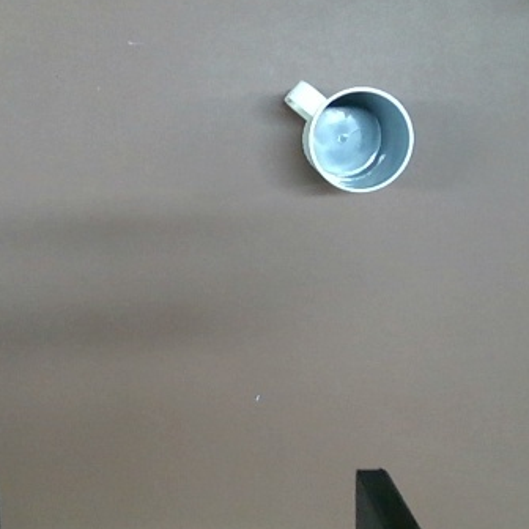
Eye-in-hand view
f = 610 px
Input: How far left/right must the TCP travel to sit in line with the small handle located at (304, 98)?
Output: 0.090 meters right.
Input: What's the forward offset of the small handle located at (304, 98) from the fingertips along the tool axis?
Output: 0.400 meters.
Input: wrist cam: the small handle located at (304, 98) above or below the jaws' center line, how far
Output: 0.158 meters up.
